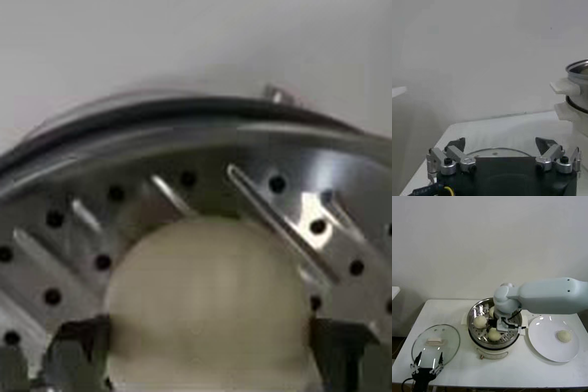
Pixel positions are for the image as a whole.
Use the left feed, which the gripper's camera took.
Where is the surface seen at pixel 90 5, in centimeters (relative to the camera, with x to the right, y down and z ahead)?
(-6.0, -10.9, 36.7)

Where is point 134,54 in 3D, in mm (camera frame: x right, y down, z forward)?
(-36, -82, 377)

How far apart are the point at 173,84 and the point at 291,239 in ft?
0.52

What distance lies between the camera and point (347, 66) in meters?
0.40

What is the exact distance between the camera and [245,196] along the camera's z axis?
9.90 inches

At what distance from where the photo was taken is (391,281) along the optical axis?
27.3 cm

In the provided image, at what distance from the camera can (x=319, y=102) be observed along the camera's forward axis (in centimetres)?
40.3

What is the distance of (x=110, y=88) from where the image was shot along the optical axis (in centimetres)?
37.8

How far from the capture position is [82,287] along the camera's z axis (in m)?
0.25

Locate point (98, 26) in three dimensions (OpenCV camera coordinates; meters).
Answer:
(-0.056, -0.097, 0.370)

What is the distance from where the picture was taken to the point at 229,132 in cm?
17.9

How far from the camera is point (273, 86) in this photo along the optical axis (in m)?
0.40

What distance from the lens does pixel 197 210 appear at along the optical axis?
0.25 m

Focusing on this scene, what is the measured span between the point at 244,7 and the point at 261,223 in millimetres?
177
